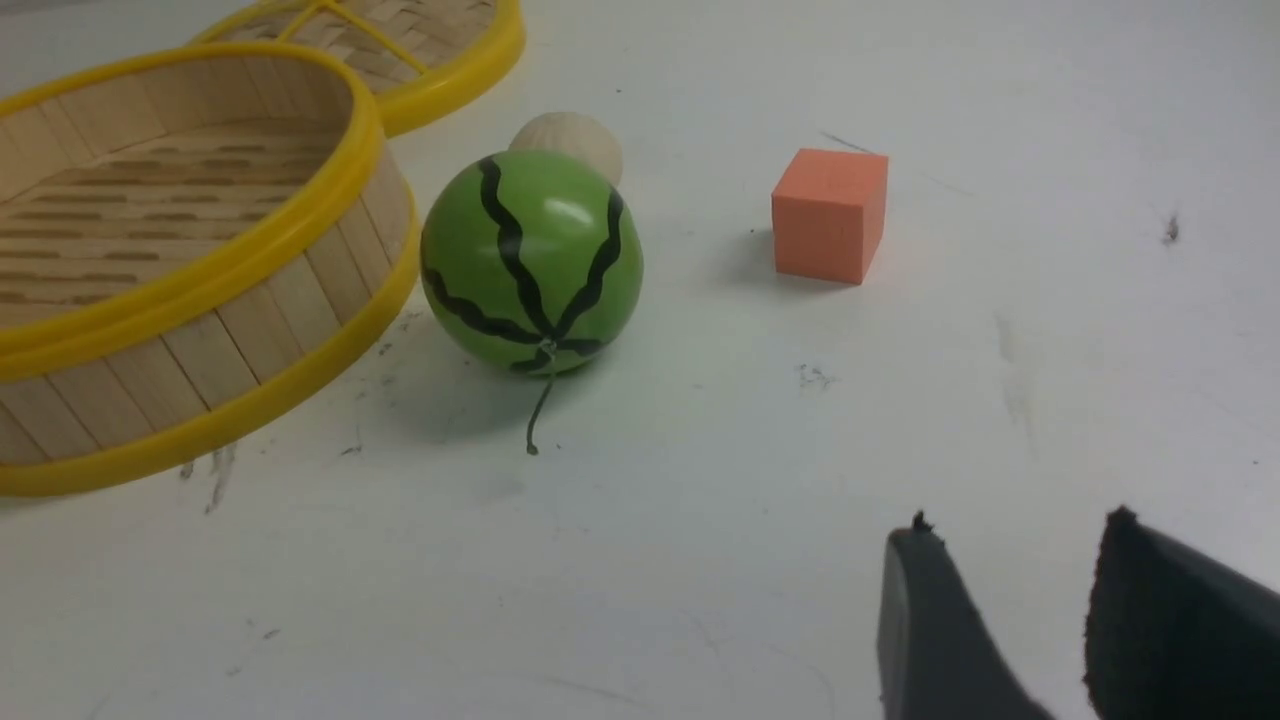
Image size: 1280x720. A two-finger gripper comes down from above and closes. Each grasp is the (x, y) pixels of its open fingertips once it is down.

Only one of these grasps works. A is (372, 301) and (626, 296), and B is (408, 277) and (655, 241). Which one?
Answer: B

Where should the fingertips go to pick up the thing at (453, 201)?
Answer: [[410, 266], [659, 254]]

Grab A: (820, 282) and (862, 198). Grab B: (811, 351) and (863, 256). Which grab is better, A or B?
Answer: A

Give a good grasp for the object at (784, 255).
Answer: [[764, 229], [910, 246]]

